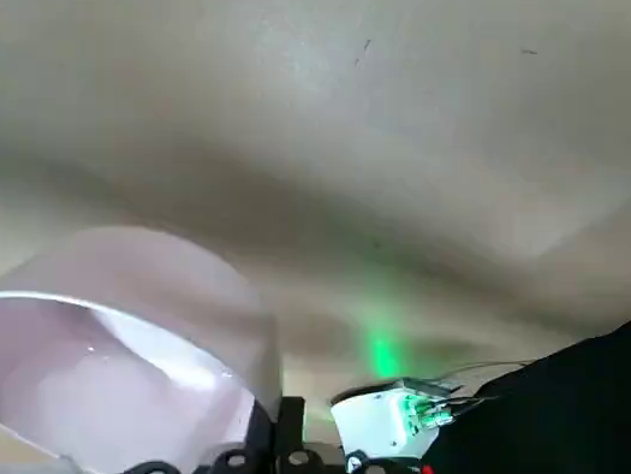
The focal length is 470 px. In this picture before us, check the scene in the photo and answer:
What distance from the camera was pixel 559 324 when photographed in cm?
66.4

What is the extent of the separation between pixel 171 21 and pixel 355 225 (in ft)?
0.73

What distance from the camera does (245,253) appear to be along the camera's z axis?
422mm

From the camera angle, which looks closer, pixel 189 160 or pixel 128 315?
pixel 128 315

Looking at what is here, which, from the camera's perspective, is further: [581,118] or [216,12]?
[581,118]

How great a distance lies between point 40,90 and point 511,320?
1.938ft

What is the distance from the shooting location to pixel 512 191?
0.40 metres

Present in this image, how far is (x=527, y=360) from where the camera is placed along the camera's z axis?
0.78 m

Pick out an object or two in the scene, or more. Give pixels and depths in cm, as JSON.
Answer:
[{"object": "tabletop", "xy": [402, 107], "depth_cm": 31.3}]

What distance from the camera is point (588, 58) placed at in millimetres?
301

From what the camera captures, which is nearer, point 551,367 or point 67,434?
point 67,434

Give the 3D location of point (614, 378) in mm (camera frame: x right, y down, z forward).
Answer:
(441, 209, 681)

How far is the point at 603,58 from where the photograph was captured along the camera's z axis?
0.30 m

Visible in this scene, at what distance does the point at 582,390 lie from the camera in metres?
0.70

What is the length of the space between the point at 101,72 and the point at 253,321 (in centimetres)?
19.1

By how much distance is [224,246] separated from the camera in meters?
0.41

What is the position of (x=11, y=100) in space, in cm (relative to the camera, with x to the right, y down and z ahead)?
(-17.7, -8.0, 26.9)

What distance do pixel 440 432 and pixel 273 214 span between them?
0.65m
